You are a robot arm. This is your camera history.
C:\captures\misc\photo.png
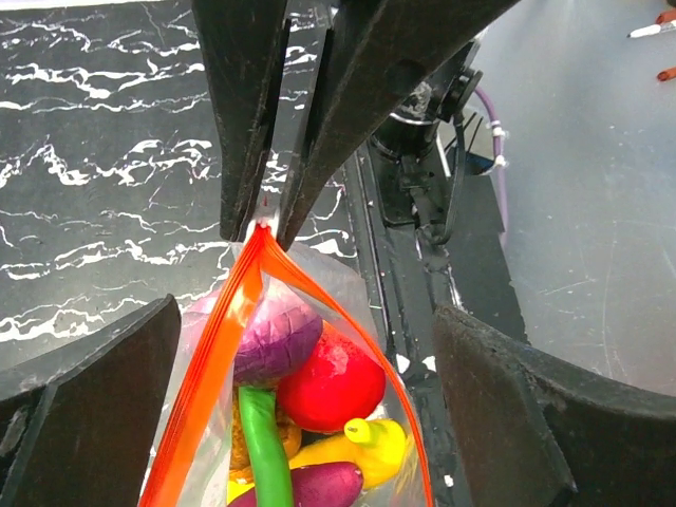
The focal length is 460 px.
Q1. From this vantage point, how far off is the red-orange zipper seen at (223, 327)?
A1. 13.2 cm

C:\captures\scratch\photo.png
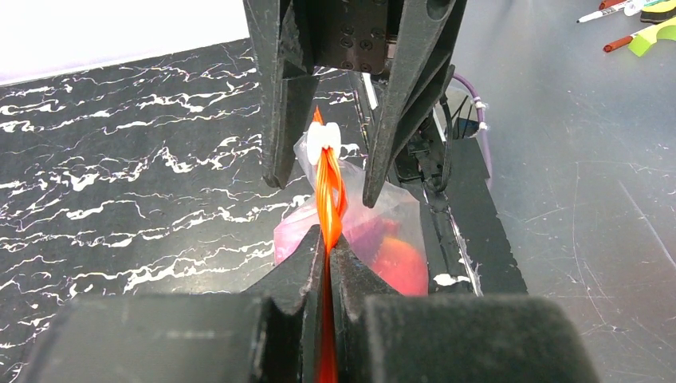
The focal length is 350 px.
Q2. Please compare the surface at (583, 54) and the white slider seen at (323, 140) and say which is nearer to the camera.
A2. The white slider seen at (323, 140)

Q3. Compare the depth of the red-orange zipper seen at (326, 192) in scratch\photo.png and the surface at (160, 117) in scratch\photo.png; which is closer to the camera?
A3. The red-orange zipper seen at (326, 192) in scratch\photo.png

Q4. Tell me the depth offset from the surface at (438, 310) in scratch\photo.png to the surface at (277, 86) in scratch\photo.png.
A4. 10.6 cm

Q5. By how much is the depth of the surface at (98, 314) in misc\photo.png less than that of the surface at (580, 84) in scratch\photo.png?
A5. 11.4 cm

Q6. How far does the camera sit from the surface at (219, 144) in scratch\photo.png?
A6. 49.9 cm

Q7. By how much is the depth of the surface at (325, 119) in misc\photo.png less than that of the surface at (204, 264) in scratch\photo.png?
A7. 31.3 cm

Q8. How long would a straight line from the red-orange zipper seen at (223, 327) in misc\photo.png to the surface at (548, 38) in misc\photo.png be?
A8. 58.2 cm

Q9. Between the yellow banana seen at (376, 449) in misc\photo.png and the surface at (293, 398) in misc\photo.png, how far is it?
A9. 5.6 cm

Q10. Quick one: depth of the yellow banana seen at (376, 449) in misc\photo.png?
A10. 25.4 cm

